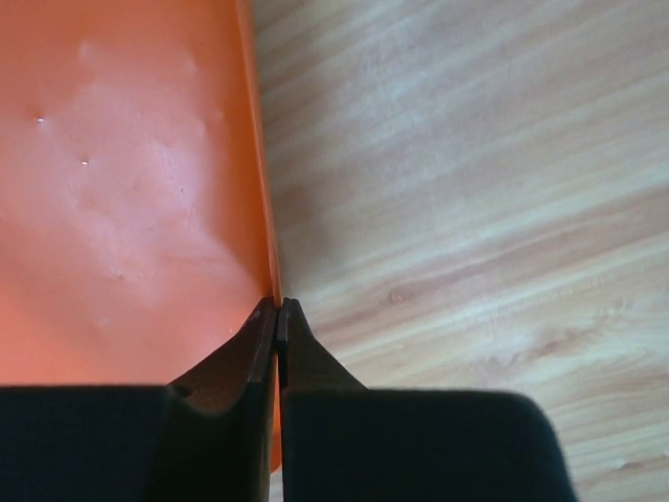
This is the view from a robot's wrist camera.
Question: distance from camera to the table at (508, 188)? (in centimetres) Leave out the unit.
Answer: 13.9

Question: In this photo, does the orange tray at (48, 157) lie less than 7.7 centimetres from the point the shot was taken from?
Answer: No

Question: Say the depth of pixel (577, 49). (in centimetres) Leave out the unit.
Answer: 11.7

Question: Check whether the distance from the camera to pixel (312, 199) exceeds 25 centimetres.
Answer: No

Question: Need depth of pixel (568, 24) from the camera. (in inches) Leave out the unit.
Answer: 4.5

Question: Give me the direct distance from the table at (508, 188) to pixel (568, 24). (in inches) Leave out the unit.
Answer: 1.8

